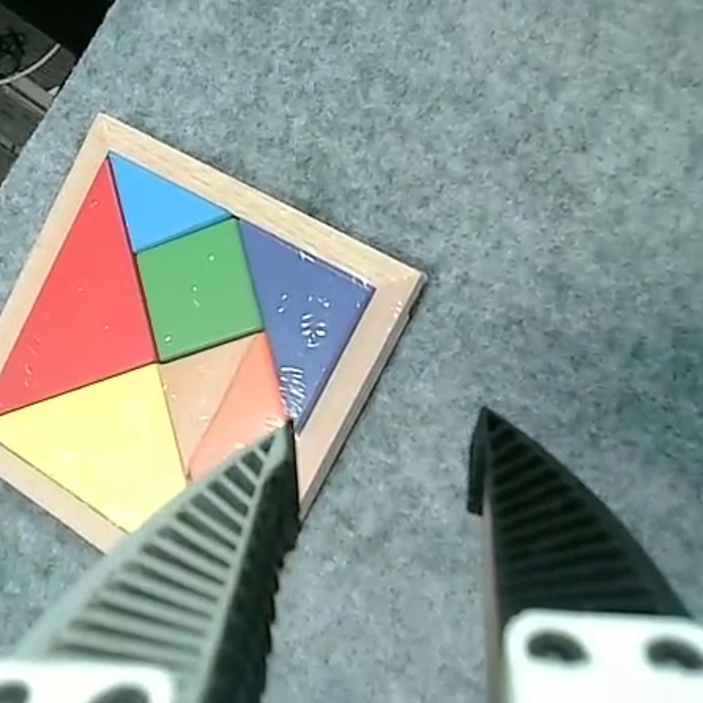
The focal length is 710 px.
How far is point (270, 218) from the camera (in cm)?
20.6
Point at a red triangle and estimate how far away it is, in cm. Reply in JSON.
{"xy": [85, 333], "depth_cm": 21.9}
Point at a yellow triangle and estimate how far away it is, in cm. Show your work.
Position in the image: (100, 438)
Endpoints: (68, 394), (111, 521)
Size in the image = √((111 - 68)² + (521 - 394)²) = 134 px
Physical size ≈ 4.1 cm
Distance from the camera = focal length · physical size / size in the image = 710 · 4.1 / 134 = 21.7 cm
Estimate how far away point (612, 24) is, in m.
0.190
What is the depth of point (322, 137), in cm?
20.9
